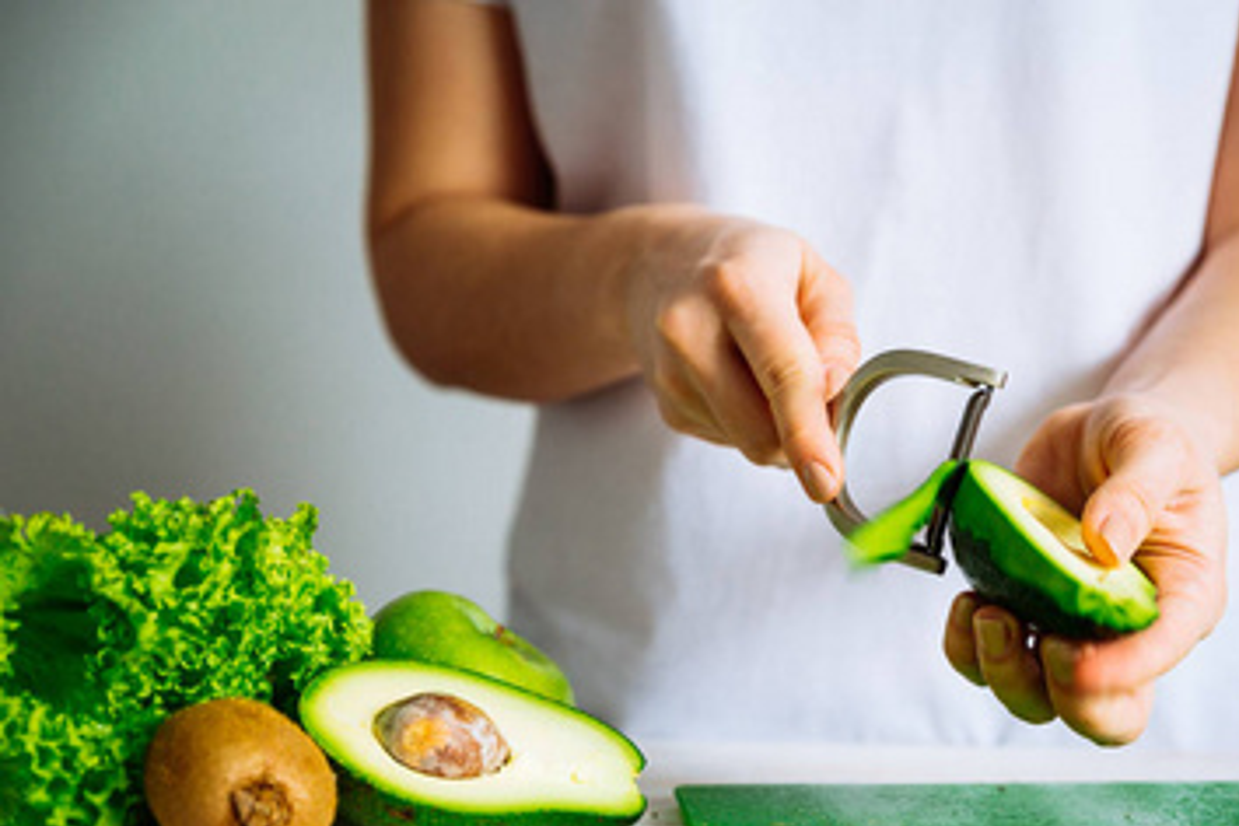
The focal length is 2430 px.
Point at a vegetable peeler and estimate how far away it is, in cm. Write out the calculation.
Position in the image: (960, 449)
Endpoints: (901, 561), (929, 351)
Size in the image = √((929 − 901)² + (561 − 351)²) = 212 px
Physical size ≈ 7.0 cm
Distance from the camera = focal length × physical size ÷ size in the image = 2430 × 7.0 ÷ 212 = 80.2 cm
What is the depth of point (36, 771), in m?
0.697
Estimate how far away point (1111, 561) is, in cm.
76.5
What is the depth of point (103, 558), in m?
0.722
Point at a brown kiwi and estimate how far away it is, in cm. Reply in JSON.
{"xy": [239, 789], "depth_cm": 69.3}
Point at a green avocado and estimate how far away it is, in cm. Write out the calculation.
Position in the image: (467, 757)
Endpoints: (302, 722), (642, 796)
Size in the image = √((642 − 302)² + (796 − 722)²) = 348 px
Physical size ≈ 10.5 cm
Distance from the camera = focal length × physical size ÷ size in the image = 2430 × 10.5 ÷ 348 = 73.3 cm
